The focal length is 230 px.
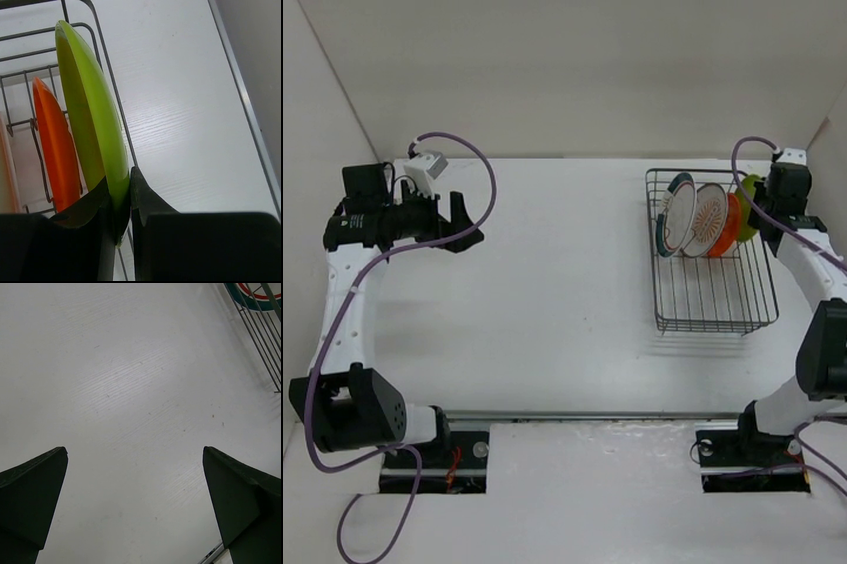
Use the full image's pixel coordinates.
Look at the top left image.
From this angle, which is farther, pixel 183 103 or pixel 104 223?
pixel 183 103

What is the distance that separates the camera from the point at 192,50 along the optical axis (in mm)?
331

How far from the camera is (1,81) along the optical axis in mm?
290

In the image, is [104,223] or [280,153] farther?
[280,153]

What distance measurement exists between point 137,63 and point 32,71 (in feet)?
0.46

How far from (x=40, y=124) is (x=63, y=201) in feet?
0.19

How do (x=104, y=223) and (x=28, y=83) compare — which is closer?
(x=104, y=223)

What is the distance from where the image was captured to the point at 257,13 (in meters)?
0.33

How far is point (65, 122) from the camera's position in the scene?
173 mm

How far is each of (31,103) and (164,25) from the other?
0.21 m

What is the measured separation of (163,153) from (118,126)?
0.675 ft

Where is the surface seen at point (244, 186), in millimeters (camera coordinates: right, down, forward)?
(141, 63, 317)

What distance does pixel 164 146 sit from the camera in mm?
310

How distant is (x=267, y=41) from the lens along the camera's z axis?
0.32m

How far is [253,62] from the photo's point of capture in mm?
354

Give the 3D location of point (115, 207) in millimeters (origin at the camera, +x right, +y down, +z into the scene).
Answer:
(-11, 30, 102)

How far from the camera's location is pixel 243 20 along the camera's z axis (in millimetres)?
351
